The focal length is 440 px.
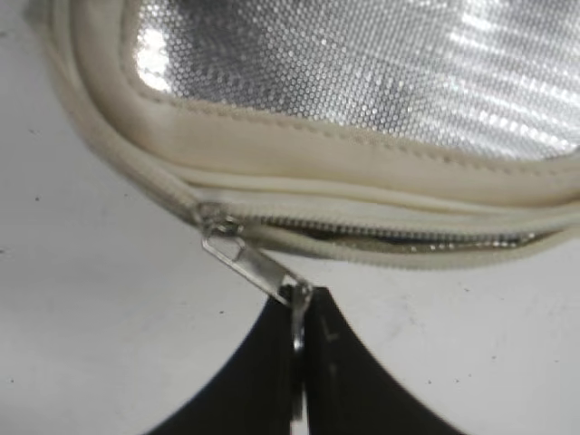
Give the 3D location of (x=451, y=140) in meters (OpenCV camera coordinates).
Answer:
(0.087, -0.034, 0.241)

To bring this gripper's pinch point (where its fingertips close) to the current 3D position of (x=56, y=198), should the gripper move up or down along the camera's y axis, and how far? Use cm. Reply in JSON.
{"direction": "up", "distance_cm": 3.4}

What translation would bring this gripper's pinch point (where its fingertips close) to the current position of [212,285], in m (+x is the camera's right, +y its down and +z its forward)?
(-0.044, 0.013, 0.118)

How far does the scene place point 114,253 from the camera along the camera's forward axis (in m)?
0.233

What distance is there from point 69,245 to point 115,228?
0.079ft

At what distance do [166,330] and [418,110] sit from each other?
0.178m

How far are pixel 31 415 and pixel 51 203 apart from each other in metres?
0.109

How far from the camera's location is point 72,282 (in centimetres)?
23.1

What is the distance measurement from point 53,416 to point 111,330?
5.2 centimetres

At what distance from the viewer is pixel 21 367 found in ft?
0.751

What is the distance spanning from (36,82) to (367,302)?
207 mm

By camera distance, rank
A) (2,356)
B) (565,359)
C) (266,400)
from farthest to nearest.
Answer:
(565,359)
(2,356)
(266,400)

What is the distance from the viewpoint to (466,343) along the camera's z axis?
25.3 cm

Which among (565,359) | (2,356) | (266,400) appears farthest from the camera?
(565,359)

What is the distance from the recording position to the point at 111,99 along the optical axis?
0.227m

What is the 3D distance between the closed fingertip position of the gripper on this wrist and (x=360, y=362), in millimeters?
40

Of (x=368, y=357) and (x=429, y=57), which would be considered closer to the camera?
(x=368, y=357)

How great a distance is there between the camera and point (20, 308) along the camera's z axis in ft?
0.749

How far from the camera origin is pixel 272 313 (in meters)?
0.101

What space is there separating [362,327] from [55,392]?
16.4 centimetres

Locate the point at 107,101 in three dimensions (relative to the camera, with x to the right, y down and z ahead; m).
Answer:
(-0.092, -0.051, 0.227)

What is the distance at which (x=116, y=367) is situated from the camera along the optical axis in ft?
0.767

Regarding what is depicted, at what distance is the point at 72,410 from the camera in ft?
0.759

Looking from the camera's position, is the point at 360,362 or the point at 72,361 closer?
the point at 360,362

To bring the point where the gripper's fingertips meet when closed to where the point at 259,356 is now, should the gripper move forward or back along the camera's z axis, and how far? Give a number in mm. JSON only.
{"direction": "back", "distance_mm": 37}

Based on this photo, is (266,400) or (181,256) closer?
(266,400)

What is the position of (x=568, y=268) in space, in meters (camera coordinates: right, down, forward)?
(0.159, 0.038, 0.257)
